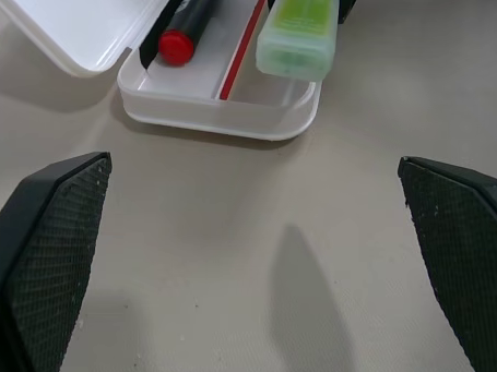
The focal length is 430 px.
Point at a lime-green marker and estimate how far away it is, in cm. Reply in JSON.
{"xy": [299, 31], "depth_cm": 14.9}
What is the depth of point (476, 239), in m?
0.073
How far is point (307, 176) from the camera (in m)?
0.171
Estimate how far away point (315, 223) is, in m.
0.156
